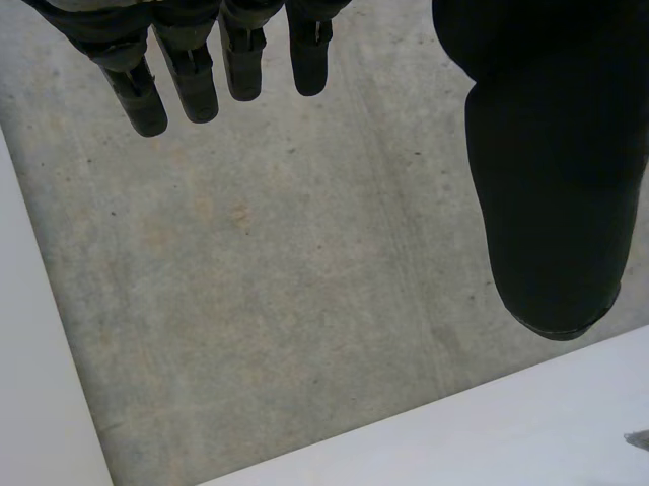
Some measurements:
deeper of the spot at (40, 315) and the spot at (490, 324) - The spot at (490, 324).
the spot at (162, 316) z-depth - 65.6 cm.
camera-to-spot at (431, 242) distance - 70.2 cm.
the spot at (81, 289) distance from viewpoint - 64.3 cm.
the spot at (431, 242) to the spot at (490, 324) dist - 18.4 cm.
